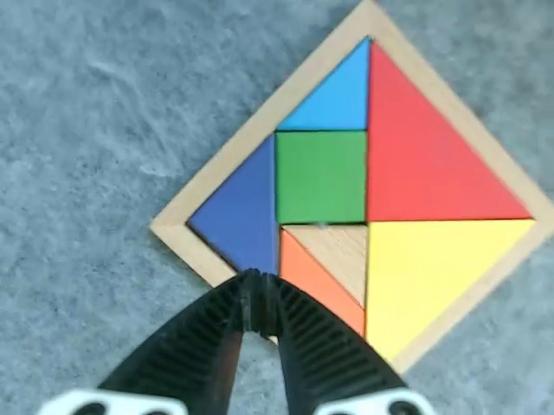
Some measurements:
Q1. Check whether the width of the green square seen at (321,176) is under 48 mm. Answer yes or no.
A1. yes

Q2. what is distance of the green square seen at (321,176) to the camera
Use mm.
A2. 152 mm

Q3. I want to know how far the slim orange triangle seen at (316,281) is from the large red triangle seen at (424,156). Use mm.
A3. 65 mm

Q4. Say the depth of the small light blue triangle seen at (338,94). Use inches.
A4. 5.8 in

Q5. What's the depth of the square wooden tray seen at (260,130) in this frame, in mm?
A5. 150 mm

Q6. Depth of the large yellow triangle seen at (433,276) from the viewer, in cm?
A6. 15.9 cm

